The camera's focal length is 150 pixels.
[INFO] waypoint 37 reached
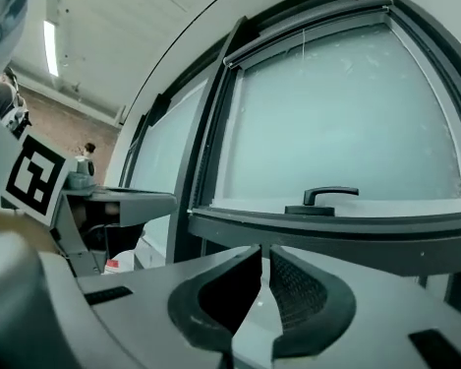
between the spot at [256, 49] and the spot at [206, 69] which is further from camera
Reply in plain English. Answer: In this photo, of the spot at [256, 49] and the spot at [206, 69], the more distant one is the spot at [206, 69].
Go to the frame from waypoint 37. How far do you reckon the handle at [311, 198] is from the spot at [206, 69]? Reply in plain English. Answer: In the real scene, the handle at [311, 198] and the spot at [206, 69] are separated by 67.8 inches, point to point.
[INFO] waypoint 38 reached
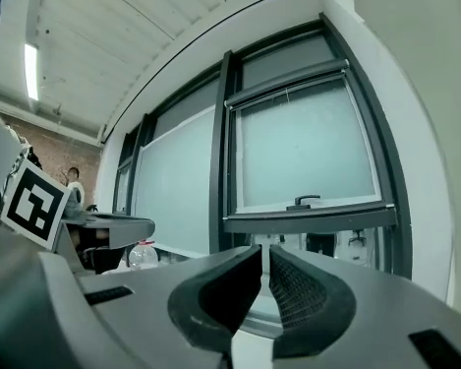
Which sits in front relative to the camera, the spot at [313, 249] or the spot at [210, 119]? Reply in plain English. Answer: Comparing the spot at [313, 249] and the spot at [210, 119], the smaller distance from the camera belongs to the spot at [313, 249].
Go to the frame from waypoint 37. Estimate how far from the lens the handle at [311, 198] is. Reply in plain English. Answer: The handle at [311, 198] has a depth from the camera of 11.9 inches.
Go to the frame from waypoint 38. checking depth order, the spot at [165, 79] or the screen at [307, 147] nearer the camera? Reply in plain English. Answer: From the camera's viewpoint, the closer of the spot at [165, 79] and the screen at [307, 147] is the screen at [307, 147].
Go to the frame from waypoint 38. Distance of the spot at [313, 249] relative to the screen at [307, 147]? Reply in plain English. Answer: Measured in 3D, the distance from the screen at [307, 147] to the spot at [313, 249] is 20.4 inches.
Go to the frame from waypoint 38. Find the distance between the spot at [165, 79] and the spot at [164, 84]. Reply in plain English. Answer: The direct distance between the spot at [165, 79] and the spot at [164, 84] works out to 3.2 inches.
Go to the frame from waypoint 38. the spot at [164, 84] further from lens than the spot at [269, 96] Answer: Yes
